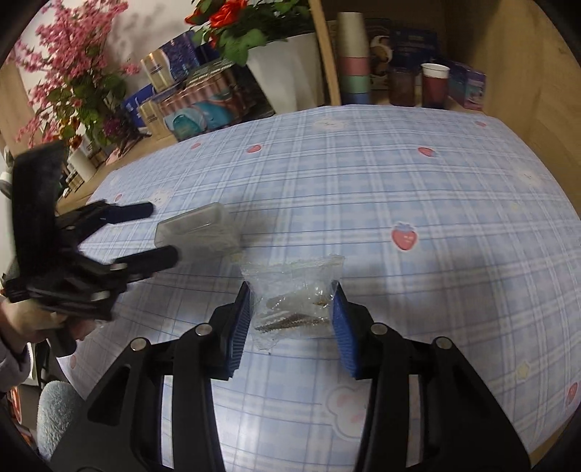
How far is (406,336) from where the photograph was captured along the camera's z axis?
13.6cm

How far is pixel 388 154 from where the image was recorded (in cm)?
26.9

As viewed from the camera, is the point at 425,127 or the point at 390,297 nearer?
the point at 390,297

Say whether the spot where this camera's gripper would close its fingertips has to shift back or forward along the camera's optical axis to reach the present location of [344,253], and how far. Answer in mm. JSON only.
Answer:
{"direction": "forward", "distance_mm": 64}

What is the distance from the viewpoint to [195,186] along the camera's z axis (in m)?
0.324

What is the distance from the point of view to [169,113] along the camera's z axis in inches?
18.00

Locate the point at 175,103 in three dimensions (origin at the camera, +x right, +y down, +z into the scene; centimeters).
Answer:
(-28.6, -31.9, 43.2)

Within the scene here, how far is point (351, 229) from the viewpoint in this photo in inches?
8.17

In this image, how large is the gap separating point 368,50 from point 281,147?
298 millimetres

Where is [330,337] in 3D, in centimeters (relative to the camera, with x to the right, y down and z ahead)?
(2.9, 7.7, 15.1)

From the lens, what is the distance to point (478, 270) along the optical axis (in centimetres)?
14.5

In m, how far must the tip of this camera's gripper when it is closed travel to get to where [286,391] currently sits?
0.077

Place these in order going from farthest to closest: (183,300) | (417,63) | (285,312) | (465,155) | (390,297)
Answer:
1. (417,63)
2. (465,155)
3. (183,300)
4. (390,297)
5. (285,312)

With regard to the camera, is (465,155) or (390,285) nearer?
(390,285)

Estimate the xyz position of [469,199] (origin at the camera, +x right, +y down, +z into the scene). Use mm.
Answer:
(202, -37, 192)

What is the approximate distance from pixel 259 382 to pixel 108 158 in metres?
1.271

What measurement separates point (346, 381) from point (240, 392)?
0.079m

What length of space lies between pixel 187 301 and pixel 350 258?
0.526ft

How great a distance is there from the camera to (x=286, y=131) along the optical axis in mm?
367

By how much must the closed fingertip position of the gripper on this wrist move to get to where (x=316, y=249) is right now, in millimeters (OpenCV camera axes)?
(22, -21, 74)

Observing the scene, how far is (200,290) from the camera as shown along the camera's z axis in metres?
0.202

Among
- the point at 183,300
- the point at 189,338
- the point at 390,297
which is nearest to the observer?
the point at 189,338

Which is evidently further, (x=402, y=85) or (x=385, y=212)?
(x=402, y=85)

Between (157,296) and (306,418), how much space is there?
0.634 feet

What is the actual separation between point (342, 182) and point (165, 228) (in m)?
0.197

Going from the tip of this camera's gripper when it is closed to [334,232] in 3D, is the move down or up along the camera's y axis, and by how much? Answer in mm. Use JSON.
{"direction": "up", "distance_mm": 37}

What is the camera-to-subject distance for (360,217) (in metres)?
0.214
